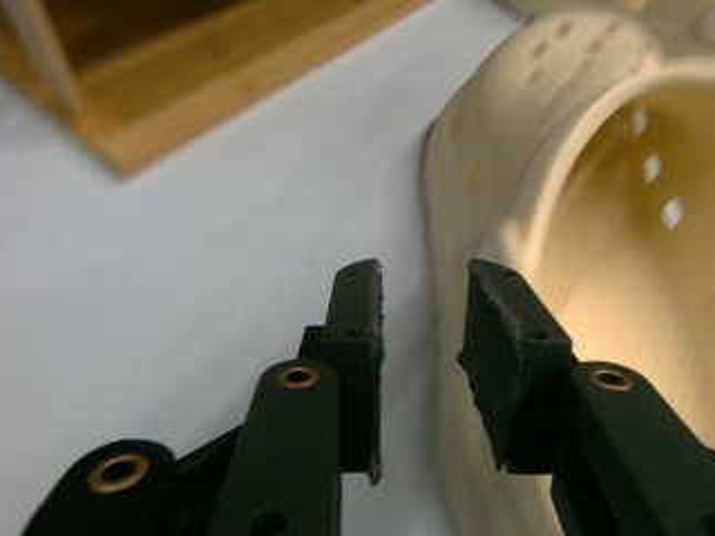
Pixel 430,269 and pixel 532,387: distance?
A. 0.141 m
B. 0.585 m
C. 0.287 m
A
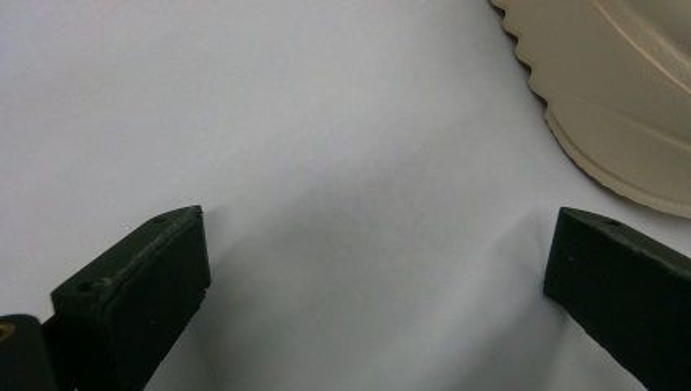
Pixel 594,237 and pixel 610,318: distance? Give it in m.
0.017 m.
